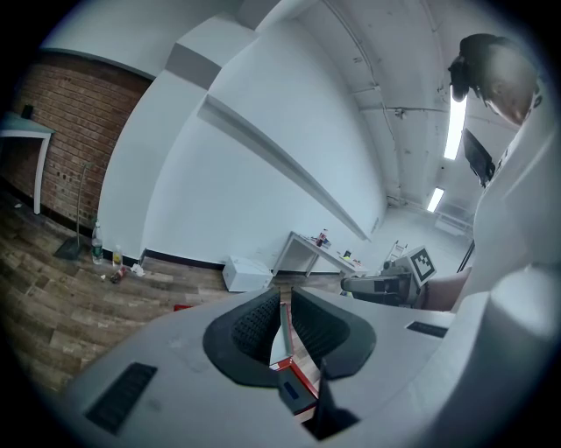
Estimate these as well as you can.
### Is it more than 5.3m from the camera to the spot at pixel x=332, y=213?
Nope.

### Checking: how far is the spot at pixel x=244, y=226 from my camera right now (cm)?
138.9cm.

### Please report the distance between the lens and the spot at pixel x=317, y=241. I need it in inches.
67.0in.

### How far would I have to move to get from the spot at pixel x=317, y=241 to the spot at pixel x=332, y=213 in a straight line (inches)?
31.2in.

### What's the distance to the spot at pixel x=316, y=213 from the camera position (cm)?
199.4cm.

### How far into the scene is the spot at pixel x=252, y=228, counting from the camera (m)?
1.461m.

